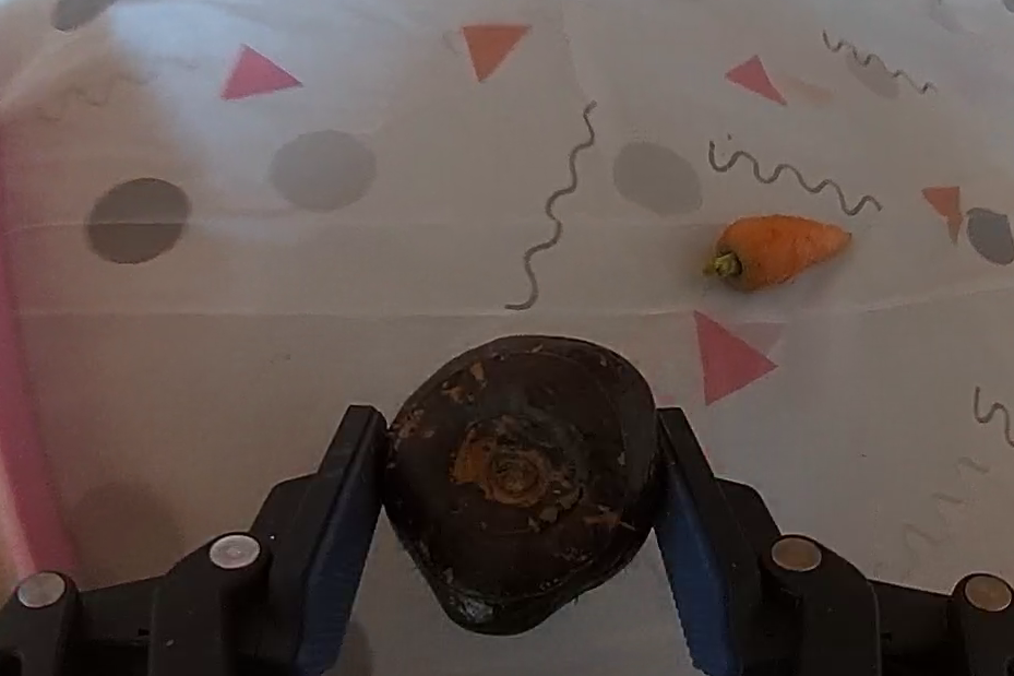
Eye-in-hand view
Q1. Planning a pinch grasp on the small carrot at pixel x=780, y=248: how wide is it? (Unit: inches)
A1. 0.8 inches

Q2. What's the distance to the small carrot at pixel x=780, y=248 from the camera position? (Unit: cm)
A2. 17.9 centimetres

